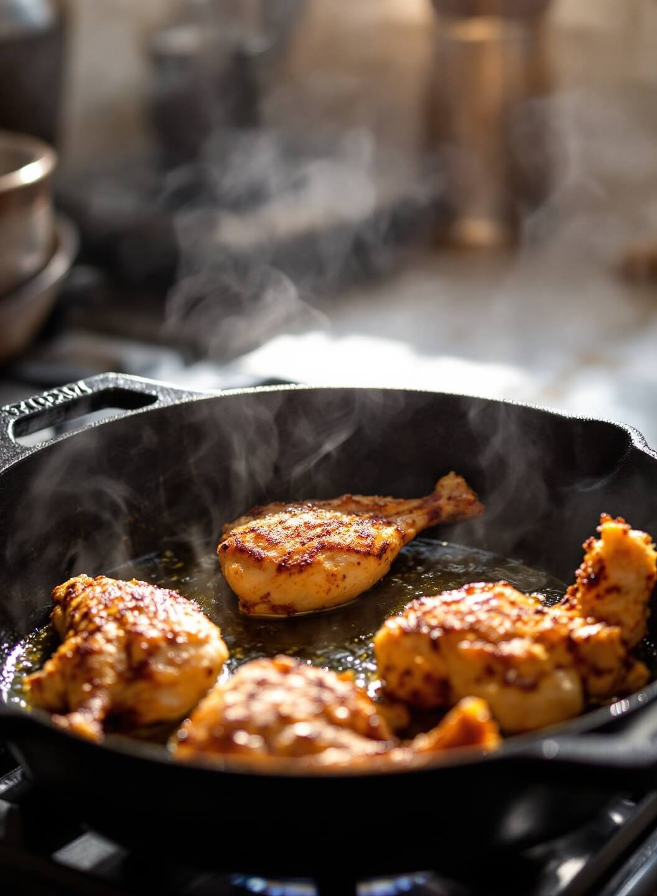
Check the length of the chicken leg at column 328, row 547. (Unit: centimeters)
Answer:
12.1
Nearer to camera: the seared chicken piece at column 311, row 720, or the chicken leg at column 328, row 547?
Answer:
seared chicken piece
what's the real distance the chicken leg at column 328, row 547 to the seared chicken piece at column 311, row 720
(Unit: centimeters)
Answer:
17.8
